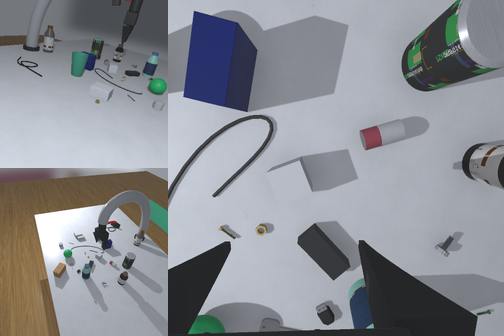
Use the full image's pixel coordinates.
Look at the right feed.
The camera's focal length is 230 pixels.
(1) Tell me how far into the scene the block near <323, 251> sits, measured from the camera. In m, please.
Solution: around 0.298 meters
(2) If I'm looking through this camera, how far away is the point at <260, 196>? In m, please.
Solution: around 0.299 meters
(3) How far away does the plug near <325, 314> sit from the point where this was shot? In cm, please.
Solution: around 32.4 centimeters
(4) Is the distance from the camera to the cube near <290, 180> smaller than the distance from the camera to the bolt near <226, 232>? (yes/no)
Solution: yes
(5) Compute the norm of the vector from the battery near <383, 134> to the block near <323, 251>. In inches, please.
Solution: around 6.5 inches
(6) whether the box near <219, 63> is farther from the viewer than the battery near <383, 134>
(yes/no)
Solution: no
